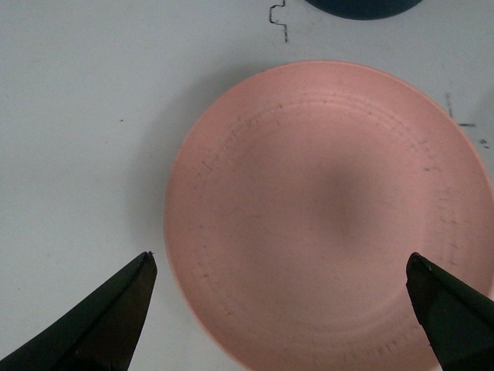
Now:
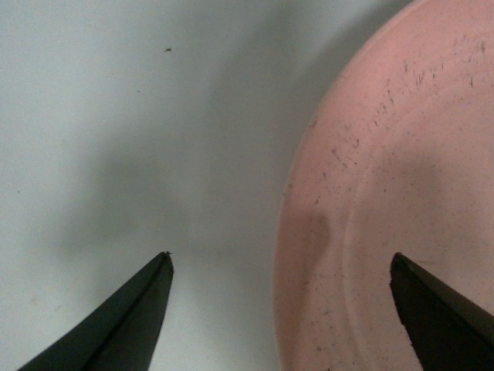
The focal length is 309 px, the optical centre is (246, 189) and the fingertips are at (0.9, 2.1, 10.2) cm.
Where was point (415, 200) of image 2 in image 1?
[251, 184]
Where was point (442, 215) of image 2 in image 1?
[266, 190]
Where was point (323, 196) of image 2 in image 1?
[198, 185]
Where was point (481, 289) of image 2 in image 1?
[288, 228]
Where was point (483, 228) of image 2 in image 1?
[289, 196]
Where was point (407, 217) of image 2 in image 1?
[247, 193]
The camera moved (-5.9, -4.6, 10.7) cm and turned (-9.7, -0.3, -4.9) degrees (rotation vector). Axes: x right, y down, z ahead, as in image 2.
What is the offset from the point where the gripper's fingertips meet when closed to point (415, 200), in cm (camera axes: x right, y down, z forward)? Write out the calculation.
In image 1: (251, 184)
Lens distortion: small
Corrected for the turn = (251, 184) rotated by (9.7, 0.3, 4.9) degrees = (255, 132)
Shift in x = 255 - 415 = -160 px
Pixels from centre = 255 - 246 = 9 px
Depth = (focal length * move right - pixels from centre * move ahead) / shift = (309 * (-5.9) - 9 * 10.7) / (-160) = (-1823.1 - 96.3) / (-160) = -1919.4 / (-160) = 12.0 cm
Right of the camera = (x - centre x) * depth / focal length = (415 - 246) * 12.0 / 309 = 6.6 cm
Down from the camera = (y - centre y) * depth / focal length = (200 - 189) * 12.0 / 309 = 0.4 cm
From the fingertips = (right, down, depth) - fingertips = (6.6, 0.4, 12.0) - (0.9, 2.1, 10.2) = (5.7, -1.7, 1.8) cm
Would closing now pinch that exact spot? no
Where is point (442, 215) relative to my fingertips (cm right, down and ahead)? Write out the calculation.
In image 1: (266, 190)
Lens distortion: small
Corrected for the turn = (266, 190) rotated by (9.7, 0.3, 4.9) degrees = (270, 139)
Shift in x = 270 - 442 = -172 px
Pixels from centre = 270 - 246 = 24 px
Depth = (focal length * move right - pixels from centre * move ahead) / shift = (309 * (-5.9) - 24 * 10.7) / (-172) = (-1823.1 - 256.8) / (-172) = -2079.9 / (-172) = 12.1 cm
Right of the camera = (x - centre x) * depth / focal length = (442 - 246) * 12.1 / 309 = 7.7 cm
Down from the camera = (y - centre y) * depth / focal length = (215 - 189) * 12.1 / 309 = 1.0 cm
From the fingertips = (right, down, depth) - fingertips = (7.7, 1.0, 12.1) - (0.9, 2.1, 10.2) = (6.8, -1.1, 1.9) cm
Would closing now pinch that exact spot? no
